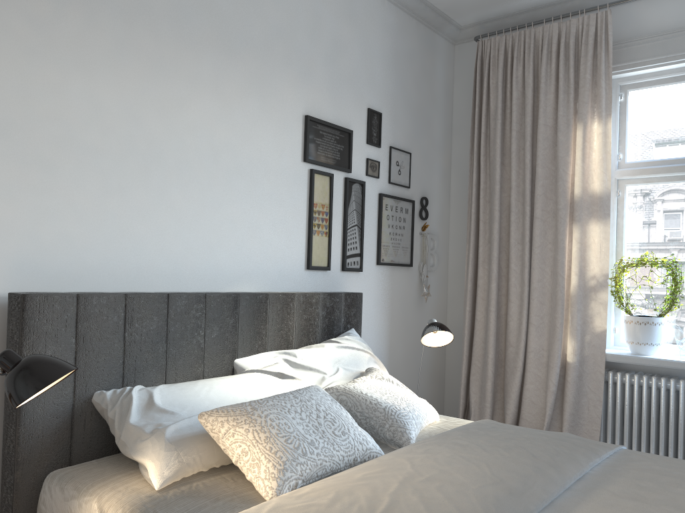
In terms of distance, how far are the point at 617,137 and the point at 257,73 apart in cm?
217

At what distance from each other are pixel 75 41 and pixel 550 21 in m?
2.66

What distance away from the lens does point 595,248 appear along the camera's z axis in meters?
3.27

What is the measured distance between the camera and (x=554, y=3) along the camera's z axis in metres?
3.57

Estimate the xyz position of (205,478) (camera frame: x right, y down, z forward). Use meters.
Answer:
(-0.40, 0.61, 1.72)

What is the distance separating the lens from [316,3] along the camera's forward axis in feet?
9.79

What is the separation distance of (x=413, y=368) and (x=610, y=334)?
118 centimetres

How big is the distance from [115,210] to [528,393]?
8.04 ft

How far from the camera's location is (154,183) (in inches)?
89.5

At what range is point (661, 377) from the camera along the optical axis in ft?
10.2

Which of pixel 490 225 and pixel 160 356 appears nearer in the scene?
pixel 160 356

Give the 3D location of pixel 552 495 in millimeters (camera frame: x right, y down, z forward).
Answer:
(561, 609, 1582)

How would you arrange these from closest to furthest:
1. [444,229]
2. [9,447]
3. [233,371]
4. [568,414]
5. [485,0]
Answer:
1. [9,447]
2. [233,371]
3. [568,414]
4. [485,0]
5. [444,229]

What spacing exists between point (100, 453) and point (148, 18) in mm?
1583

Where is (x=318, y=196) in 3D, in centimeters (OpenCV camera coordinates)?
(-12, -36, 300)

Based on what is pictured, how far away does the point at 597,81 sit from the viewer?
3.28 meters

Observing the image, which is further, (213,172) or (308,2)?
(308,2)

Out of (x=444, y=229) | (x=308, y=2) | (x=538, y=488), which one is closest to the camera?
(x=538, y=488)

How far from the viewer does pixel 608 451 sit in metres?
2.03

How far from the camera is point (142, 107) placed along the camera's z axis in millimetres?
2229

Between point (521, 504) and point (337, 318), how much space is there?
154 cm

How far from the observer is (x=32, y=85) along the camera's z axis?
192cm

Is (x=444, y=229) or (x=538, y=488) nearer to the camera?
(x=538, y=488)
